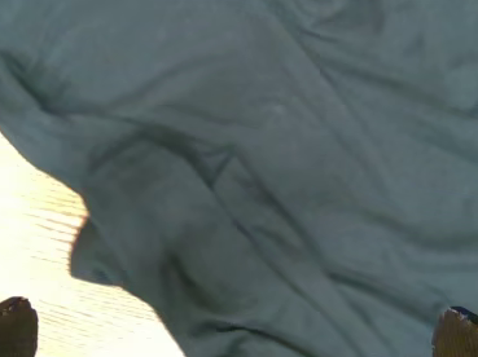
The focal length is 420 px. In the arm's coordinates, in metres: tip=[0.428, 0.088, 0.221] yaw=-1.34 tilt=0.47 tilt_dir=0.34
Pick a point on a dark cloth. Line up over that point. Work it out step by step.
Dark cloth: pixel (336, 118)
Going straight down, the gripper lands at: (253, 220)
Offset right in the image: about 0.061 m
Offset up in the image: about 0.078 m
Image right, in the arm's axes = (cos(yaw), sin(yaw)) = (cos(-1.34), sin(-1.34)) = (0.229, -0.973)
Image up, in the arm's axes = (-sin(yaw), cos(yaw)) = (0.973, 0.229)
Move = offset right * image right + offset up * image up = 0.061 * (0.229, -0.973) + 0.078 * (0.973, 0.229) = (0.090, -0.041) m
Target = tip + move = (0.428, 0.088) + (0.090, -0.041) = (0.518, 0.047) m
Length of the move = sqrt(0.090^2 + (-0.041)^2) = 0.099 m
Lined up before the move (within 0.02 m)? 0.099 >= 0.02, so no
